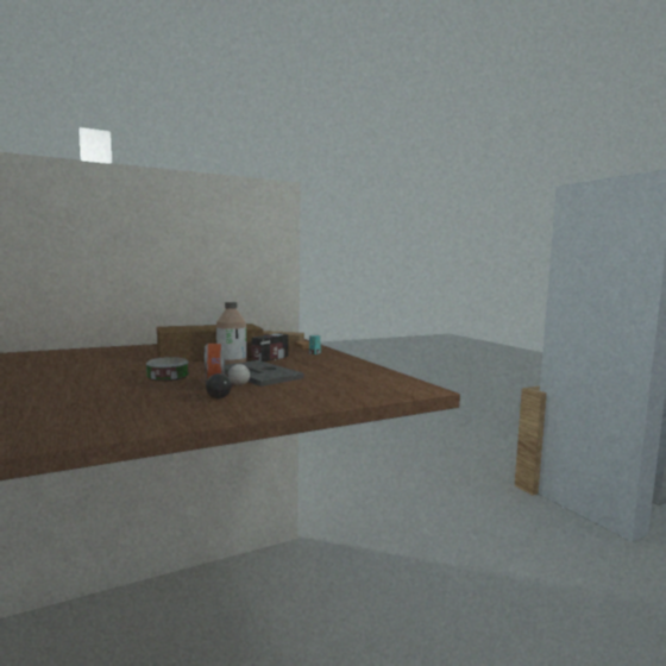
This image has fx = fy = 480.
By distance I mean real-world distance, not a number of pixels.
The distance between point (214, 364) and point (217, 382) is 2.8 inches.
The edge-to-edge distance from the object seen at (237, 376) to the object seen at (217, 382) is 2.0 inches.
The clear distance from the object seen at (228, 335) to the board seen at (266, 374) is 1.0 inches.
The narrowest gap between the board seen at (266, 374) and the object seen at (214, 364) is 1.5 inches.
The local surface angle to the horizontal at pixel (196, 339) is 90 deg.
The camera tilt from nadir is 82 deg.
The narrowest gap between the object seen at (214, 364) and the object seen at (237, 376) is 0.3 inches.
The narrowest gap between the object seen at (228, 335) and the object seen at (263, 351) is 0.6 inches.
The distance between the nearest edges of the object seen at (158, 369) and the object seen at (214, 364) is 2.3 inches.
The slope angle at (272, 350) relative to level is 90 deg.
